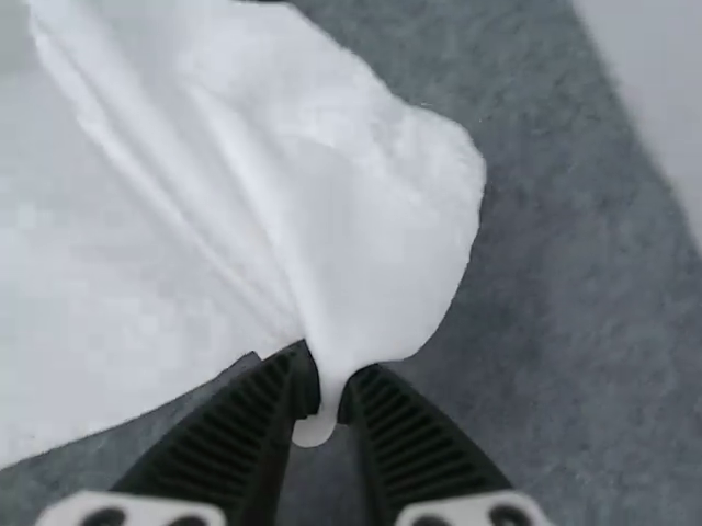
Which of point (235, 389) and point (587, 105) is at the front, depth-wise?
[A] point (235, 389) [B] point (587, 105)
[A]
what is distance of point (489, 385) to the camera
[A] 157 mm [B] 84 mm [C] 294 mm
[C]
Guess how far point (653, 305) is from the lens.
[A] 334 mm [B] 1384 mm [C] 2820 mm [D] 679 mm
[A]
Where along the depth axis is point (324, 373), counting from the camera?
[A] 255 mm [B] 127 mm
[B]
